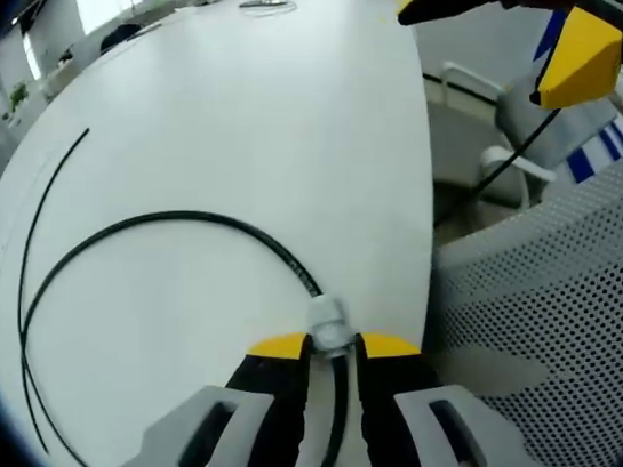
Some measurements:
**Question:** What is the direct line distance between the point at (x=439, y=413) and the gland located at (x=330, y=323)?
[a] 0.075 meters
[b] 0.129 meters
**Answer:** [a] 0.075 meters

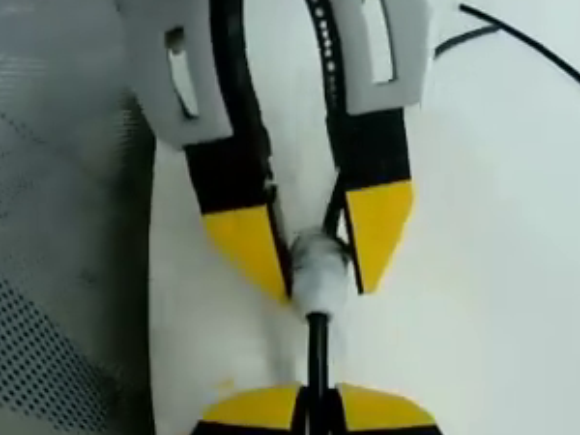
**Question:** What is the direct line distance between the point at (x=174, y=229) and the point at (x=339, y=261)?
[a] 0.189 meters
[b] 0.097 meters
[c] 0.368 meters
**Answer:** [b] 0.097 meters

